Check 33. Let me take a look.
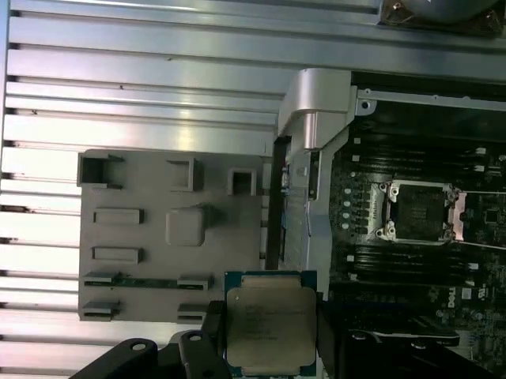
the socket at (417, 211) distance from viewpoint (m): 0.375
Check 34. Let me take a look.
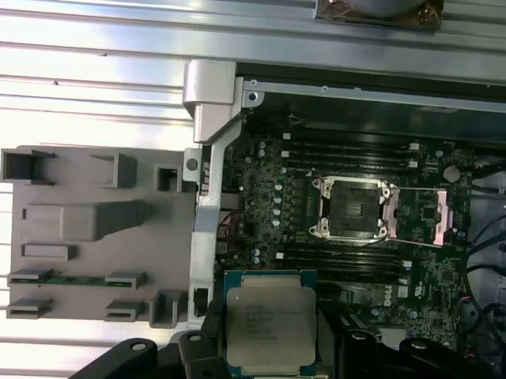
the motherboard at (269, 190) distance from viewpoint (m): 0.369
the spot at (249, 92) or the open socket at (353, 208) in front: spot at (249, 92)
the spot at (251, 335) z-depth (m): 0.148
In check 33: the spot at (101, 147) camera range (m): 0.382
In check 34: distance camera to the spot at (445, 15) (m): 0.394
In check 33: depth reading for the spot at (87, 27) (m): 0.382
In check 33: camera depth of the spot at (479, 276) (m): 0.380
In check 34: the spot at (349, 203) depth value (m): 0.369
